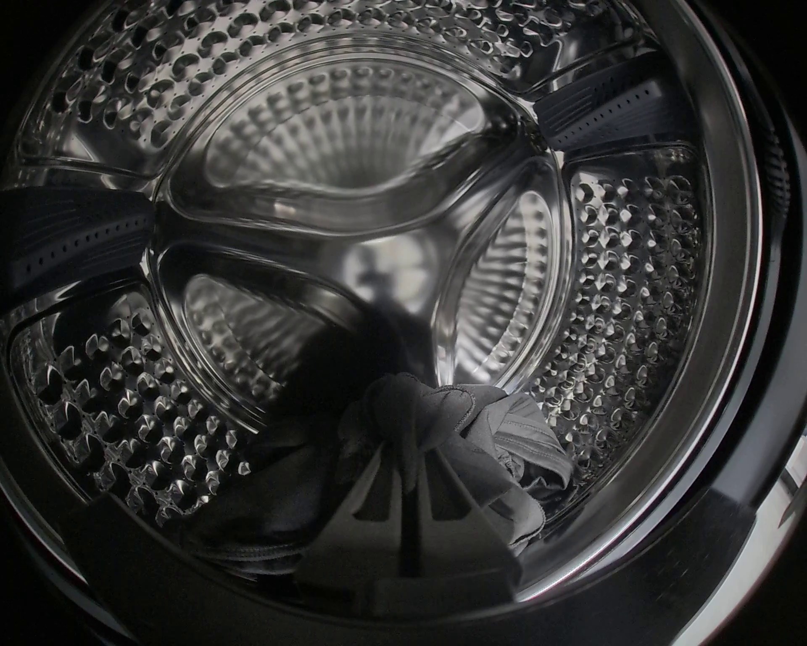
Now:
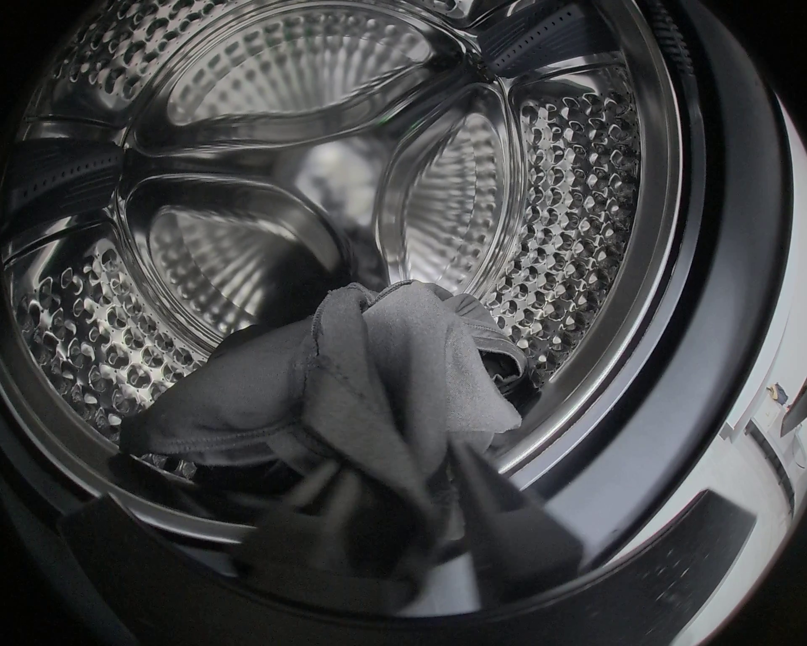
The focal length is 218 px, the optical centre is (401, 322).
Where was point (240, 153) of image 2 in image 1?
[282, 234]
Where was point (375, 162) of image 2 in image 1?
[429, 253]
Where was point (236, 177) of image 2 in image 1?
[277, 259]
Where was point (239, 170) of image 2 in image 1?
[281, 249]
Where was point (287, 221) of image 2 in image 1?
[332, 311]
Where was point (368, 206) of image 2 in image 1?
[420, 301]
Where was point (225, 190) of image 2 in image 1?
[265, 271]
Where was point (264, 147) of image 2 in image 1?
[309, 229]
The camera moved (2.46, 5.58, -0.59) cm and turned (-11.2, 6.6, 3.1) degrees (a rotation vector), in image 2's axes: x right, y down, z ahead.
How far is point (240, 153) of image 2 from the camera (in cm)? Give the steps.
Match in image 1: (282, 234)
Lens distortion: too large to triangulate
Depth by eye ≈ 13.9 cm
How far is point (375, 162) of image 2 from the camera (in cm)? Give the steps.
Match in image 1: (429, 253)
Lens distortion: too large to triangulate
Depth by eye ≈ 18.1 cm
